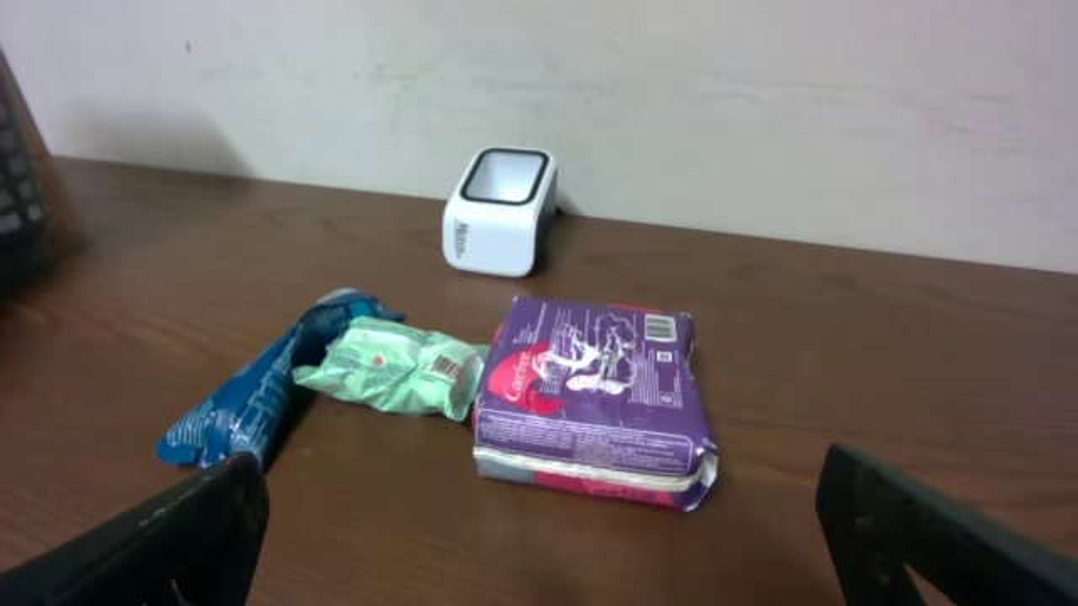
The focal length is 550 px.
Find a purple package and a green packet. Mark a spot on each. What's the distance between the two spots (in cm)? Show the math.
Purple package: at (590, 419), depth ≈ 27.1 cm
Green packet: at (401, 369), depth ≈ 33.8 cm
Gap in the image plane ≈ 11.1 cm
Depth gap = 33.8 - 27.1 = 6.7 cm
Total distance = sqrt(gap in the image plane^2 + depth gap^2) = sqrt(11.1^2 + 6.7^2) = 13.0 cm
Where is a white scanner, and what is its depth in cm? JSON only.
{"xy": [499, 209], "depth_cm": 47.7}
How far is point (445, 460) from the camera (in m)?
0.32
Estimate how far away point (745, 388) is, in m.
0.37
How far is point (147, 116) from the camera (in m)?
0.76
